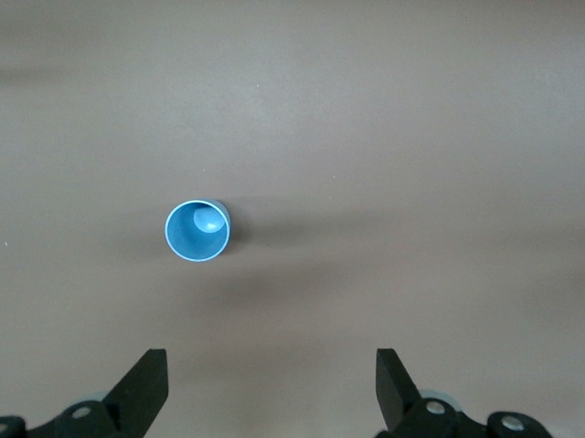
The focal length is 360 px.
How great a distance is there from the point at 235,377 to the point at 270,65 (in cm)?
49.9

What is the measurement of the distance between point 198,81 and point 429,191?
37.9 centimetres

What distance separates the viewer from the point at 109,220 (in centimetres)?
52.1

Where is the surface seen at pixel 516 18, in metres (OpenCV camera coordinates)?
(0.319, -0.295, 0.506)

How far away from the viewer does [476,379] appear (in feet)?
2.11

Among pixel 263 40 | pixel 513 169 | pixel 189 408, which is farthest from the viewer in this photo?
pixel 189 408

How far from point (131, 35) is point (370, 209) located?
1.362 feet

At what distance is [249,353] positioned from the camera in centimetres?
59.1

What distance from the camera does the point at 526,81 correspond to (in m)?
0.53

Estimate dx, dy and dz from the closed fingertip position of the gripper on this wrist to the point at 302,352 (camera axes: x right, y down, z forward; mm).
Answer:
(22, 158, 435)

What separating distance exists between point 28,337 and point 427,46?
747 mm

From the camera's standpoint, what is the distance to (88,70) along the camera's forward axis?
1.546 ft

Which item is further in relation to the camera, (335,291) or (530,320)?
(530,320)

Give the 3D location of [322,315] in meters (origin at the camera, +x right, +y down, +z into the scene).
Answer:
(0.045, 0.153, 0.588)

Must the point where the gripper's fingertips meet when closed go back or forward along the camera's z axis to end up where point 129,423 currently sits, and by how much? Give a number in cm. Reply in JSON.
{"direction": "back", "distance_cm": 4.7}

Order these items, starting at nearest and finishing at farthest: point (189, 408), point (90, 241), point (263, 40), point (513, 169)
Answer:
point (263, 40) → point (90, 241) → point (513, 169) → point (189, 408)

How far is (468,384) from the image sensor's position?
0.64 meters

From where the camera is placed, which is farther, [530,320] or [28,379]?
[530,320]

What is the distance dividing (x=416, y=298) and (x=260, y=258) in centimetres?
27.2

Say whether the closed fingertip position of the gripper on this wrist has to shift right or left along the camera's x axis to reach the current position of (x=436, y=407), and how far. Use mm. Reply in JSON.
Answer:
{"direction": "right", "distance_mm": 52}

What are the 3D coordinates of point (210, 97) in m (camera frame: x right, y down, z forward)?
(-0.118, -0.176, 0.494)

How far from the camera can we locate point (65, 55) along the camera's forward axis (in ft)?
1.52

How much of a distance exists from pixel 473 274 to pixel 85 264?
622 millimetres

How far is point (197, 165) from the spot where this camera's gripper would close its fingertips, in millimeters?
401

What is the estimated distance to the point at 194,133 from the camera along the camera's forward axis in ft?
1.65

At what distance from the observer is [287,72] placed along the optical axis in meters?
0.49

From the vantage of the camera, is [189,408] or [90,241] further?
[189,408]
